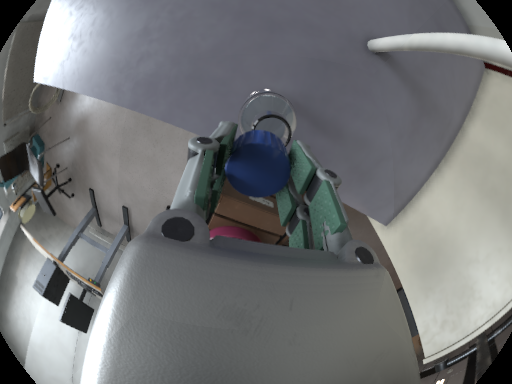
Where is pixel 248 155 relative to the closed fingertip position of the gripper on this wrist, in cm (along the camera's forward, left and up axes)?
(-1.2, 0.7, 0.8)

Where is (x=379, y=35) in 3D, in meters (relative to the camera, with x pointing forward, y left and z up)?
(0.161, -0.213, 0.270)

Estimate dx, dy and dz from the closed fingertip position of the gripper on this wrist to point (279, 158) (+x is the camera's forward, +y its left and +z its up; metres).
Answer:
(-0.012, -0.014, 0.006)

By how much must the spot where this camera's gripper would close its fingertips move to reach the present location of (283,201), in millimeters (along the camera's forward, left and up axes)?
(1, -19, -23)

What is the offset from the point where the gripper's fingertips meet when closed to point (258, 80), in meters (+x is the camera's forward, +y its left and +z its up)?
(0.105, -0.002, 0.155)

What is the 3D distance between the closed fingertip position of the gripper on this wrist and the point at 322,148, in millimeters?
219

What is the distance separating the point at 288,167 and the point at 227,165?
43 mm

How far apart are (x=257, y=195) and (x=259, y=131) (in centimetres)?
4.9

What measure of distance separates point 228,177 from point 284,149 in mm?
46

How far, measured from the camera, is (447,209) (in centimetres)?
25.3

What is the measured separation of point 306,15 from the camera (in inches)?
6.39

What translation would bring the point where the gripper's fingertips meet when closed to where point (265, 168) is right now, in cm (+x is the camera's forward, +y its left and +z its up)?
(-0.6, -0.5, 0.0)

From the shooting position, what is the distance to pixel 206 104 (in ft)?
0.837

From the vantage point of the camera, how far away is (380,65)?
7.70 inches

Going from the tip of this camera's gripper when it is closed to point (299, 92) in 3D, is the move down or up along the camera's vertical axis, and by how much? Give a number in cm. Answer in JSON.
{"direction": "up", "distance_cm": 14.2}

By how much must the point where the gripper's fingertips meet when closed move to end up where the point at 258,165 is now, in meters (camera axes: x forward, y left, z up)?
(-0.008, 0.000, 0.002)

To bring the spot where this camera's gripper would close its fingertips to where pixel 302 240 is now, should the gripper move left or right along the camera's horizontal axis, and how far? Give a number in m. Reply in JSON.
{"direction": "right", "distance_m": 0.024}

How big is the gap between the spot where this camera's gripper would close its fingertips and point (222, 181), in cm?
2.8

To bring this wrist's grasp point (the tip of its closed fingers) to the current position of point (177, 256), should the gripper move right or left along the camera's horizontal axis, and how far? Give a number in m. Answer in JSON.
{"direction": "left", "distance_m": 0.017}

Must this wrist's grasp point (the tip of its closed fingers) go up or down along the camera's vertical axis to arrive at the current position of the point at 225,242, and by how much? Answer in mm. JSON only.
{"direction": "down", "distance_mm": 30}
